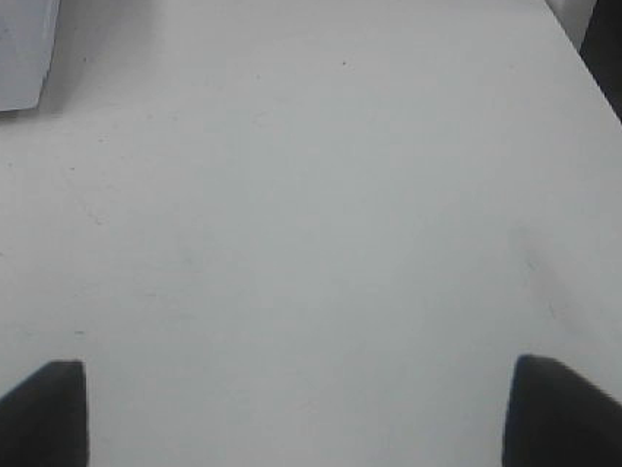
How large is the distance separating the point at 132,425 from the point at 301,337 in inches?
3.92

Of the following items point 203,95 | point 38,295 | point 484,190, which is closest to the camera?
point 38,295

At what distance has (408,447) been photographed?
36.4 cm

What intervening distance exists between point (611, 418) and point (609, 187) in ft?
1.343

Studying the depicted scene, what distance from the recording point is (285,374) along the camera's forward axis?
39.0cm

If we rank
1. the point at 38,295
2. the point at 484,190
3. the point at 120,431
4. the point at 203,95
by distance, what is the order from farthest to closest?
the point at 203,95 → the point at 484,190 → the point at 38,295 → the point at 120,431

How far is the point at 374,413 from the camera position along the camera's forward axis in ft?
1.229

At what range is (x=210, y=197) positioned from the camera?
47.2 centimetres

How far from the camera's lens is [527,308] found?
414 mm

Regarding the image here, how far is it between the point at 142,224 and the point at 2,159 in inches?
4.71

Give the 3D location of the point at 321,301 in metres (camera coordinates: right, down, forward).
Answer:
(0.006, 0.039, 0.419)

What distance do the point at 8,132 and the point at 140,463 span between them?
27.3 centimetres

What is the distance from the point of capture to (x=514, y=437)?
11.9 cm

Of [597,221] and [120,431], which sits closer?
[120,431]

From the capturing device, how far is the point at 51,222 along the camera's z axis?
0.461 meters

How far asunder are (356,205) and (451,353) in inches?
4.64

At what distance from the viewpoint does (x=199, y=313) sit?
0.415 meters

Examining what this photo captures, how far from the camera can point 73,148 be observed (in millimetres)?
503

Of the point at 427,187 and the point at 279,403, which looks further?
the point at 427,187

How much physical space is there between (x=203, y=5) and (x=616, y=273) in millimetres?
387

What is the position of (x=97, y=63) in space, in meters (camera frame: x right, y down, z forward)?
(-0.166, -0.132, 0.561)

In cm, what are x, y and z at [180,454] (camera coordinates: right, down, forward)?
(-6.5, 11.0, 36.4)
